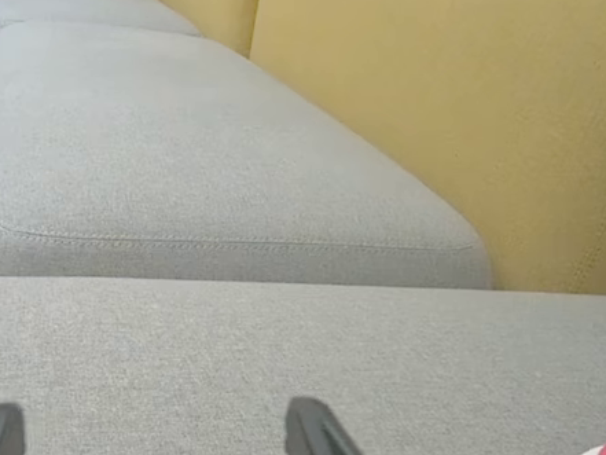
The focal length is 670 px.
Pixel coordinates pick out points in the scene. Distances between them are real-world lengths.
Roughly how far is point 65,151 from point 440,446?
0.53 meters

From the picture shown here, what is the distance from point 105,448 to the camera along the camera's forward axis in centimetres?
27.6

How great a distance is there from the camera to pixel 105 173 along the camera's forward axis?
0.67 m

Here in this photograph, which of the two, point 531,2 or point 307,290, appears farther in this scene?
point 531,2

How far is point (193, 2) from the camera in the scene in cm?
208.0

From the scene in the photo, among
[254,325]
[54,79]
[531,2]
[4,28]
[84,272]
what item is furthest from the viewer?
[4,28]

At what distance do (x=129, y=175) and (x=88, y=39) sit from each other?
0.72 m

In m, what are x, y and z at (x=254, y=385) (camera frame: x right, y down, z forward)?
(-0.024, 0.082, 0.348)

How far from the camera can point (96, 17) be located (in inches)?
66.74

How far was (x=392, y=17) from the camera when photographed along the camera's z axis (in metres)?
1.12

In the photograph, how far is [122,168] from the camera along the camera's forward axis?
69.1 cm

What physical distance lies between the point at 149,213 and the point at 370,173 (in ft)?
1.01

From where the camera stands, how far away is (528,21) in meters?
0.86

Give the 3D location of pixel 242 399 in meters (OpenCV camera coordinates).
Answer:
(-0.029, 0.086, 0.333)

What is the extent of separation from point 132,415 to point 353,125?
92.8 centimetres

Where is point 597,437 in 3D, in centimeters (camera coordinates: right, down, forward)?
(15.0, 10.9, 36.9)

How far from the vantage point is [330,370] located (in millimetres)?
377

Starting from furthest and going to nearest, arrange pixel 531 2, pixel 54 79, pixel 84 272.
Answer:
1. pixel 54 79
2. pixel 531 2
3. pixel 84 272

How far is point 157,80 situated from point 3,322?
0.73m

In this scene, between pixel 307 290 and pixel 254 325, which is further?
pixel 307 290

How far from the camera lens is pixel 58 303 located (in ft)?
1.31

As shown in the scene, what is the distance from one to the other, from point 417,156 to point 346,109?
9.40 inches
